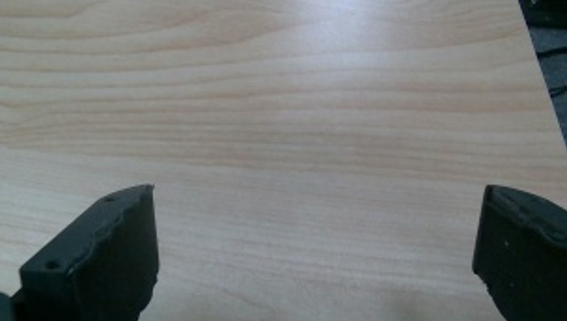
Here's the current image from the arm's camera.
depth reading for pixel (64, 58)	17 centimeters.
direct distance pixel (547, 133)–pixel (360, 215)	8 centimeters.
viewer distance to pixel (4, 239)	13 centimeters.
distance camera to pixel (547, 133)	16 centimeters.
